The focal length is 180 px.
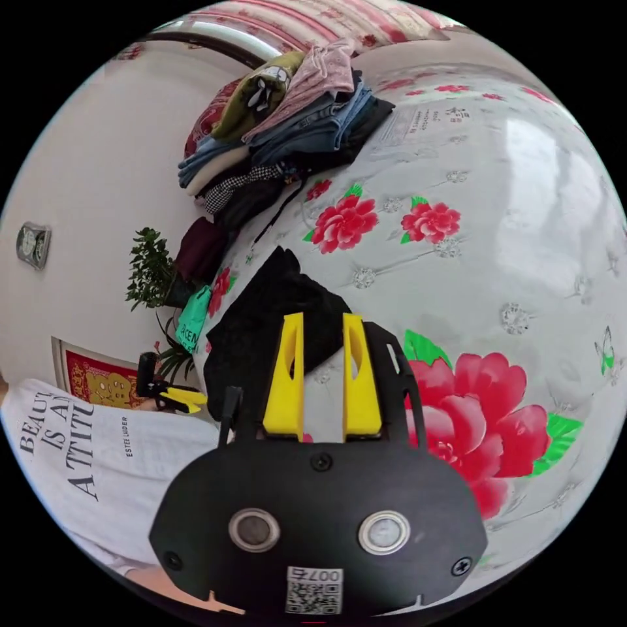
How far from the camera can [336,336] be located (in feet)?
0.883

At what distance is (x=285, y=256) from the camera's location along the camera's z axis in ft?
1.279

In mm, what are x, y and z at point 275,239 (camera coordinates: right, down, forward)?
(-118, -239, 511)

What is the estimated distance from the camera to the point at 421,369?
18.5 centimetres

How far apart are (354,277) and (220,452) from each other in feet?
0.923

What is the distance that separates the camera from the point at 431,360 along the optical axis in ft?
0.594

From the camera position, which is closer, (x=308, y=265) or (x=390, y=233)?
(x=390, y=233)

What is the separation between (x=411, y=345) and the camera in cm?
20.1

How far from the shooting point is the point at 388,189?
0.290 m

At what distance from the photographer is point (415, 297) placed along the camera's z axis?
0.214 meters

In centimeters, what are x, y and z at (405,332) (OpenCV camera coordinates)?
(11.3, 1.6, 21.0)

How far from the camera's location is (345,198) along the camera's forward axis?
361 mm

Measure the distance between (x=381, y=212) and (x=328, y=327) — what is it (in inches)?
8.94

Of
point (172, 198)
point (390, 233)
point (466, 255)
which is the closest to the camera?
point (466, 255)

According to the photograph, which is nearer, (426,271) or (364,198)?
(426,271)

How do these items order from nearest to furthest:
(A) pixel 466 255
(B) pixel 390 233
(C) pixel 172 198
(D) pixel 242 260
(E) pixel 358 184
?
1. (A) pixel 466 255
2. (B) pixel 390 233
3. (E) pixel 358 184
4. (D) pixel 242 260
5. (C) pixel 172 198

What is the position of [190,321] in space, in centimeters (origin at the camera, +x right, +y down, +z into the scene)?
(-56.9, 1.0, 73.0)

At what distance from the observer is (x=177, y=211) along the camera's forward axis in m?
1.086

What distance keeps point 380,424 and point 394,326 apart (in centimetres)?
18.4

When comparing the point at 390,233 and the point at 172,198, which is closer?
the point at 390,233

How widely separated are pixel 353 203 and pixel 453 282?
26.9cm

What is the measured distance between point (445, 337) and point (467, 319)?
1.33 inches

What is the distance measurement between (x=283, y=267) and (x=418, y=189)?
31.2 cm
